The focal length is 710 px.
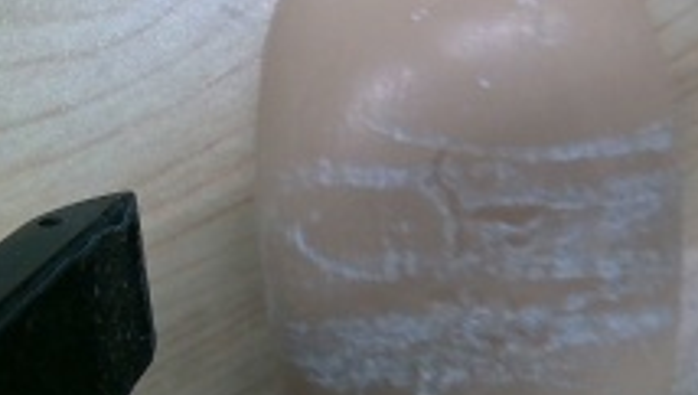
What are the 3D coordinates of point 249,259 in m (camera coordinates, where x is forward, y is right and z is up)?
(0.118, -0.016, -0.010)

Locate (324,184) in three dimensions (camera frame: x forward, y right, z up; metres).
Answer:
(0.088, -0.003, 0.002)

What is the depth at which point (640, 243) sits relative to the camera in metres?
0.086

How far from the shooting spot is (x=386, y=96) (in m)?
0.085

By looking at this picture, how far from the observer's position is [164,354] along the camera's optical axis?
122 millimetres

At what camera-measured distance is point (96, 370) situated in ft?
0.263

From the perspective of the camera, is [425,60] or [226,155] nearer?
[425,60]

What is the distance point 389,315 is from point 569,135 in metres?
0.031

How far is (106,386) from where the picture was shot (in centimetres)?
8.2

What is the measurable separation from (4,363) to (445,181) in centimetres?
4.9

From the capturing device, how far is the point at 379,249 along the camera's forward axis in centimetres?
8.7

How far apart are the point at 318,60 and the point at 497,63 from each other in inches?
0.87

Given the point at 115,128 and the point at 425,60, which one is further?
the point at 115,128

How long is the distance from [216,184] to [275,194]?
27 mm

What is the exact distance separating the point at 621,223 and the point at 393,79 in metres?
0.033

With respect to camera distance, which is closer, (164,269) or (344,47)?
(344,47)

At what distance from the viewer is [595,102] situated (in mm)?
83

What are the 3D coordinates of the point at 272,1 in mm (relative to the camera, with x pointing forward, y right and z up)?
(110, -11, 30)

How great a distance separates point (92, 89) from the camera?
116 mm

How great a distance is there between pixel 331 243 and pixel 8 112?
6.2 centimetres

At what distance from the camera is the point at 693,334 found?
112mm
